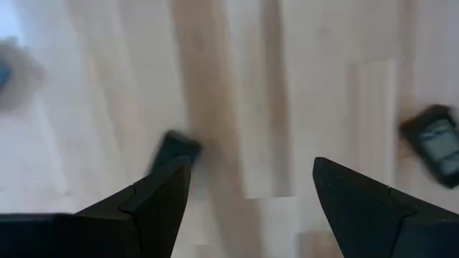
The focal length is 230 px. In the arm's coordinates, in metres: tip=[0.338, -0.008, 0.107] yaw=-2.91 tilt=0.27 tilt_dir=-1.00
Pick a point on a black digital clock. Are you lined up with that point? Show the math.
Black digital clock: pixel (429, 132)
Spot straight below the gripper: (253, 141)
Error right in the picture ≈ 0.137 m
Error up in the picture ≈ 0.010 m
Picture right, in the arm's axes = (cos(yaw), sin(yaw)) = (cos(-2.91), sin(-2.91)) = (-0.973, -0.230)
Picture up, in the arm's axes = (-sin(yaw), cos(yaw)) = (0.230, -0.973)
Move = error right × picture right + error up × picture up = 0.137 × (-0.973, -0.230) + 0.010 × (0.230, -0.973) = (-0.131, -0.041) m
Target = tip + move = (0.338, -0.008) + (-0.131, -0.041) = (0.207, -0.049) m
Distance to move = √((-0.131)² + (-0.041)²) = 0.137 m
Lined up (within 0.02 m)? 0.137 ≥ 0.02, so no
